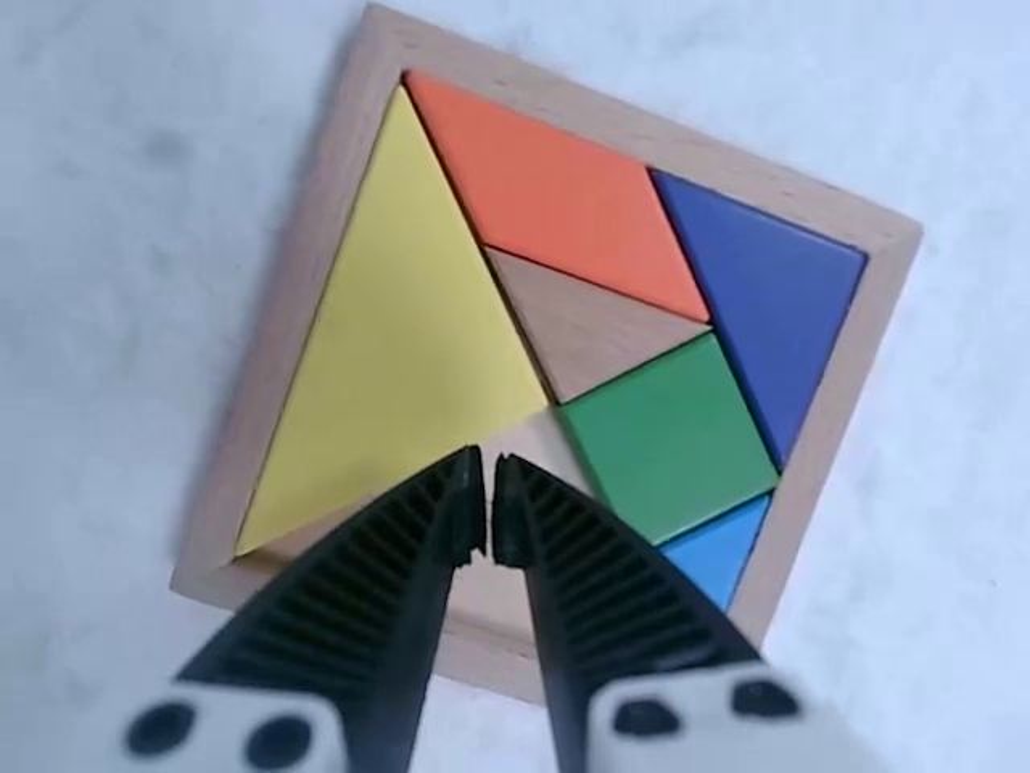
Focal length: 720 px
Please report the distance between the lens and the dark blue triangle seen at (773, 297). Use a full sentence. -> The scene depth at the dark blue triangle seen at (773, 297) is 15.4 centimetres.
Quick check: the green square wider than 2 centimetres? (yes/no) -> Yes
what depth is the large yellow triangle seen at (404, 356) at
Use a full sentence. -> The camera sees the large yellow triangle seen at (404, 356) at a depth of 15.2 centimetres.
